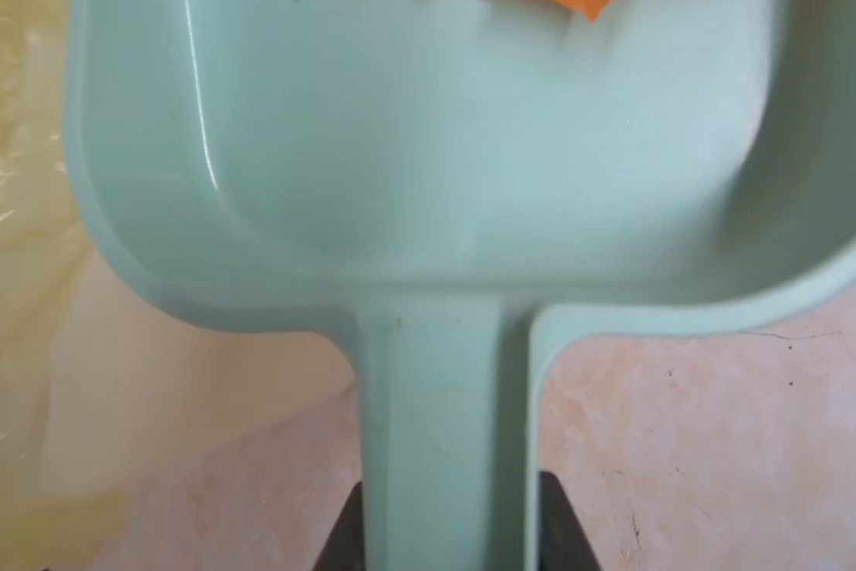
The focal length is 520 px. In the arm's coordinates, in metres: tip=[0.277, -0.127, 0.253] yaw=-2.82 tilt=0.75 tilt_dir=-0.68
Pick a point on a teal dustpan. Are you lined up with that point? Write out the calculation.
Teal dustpan: pixel (405, 165)
Spot straight below the gripper: (440, 517)
Gap right in the picture ≈ -0.009 m
Gap up in the picture ≈ 0.063 m
Picture right, in the arm's axes = (cos(yaw), sin(yaw)) = (cos(-2.82), sin(-2.82)) = (-0.949, -0.316)
Picture up, in the arm's axes = (-sin(yaw), cos(yaw)) = (0.316, -0.949)
Move = gap right × picture right + gap up × picture up = -0.009 × (-0.949, -0.316) + 0.063 × (0.316, -0.949) = (0.028, -0.057) m
Goal = tip + move = (0.277, -0.127) + (0.028, -0.057) = (0.305, -0.184) m
Length of the move = √(0.028² + (-0.057)²) = 0.064 m
Lined up (within 0.02 m)? 0.064 ≥ 0.02, so no
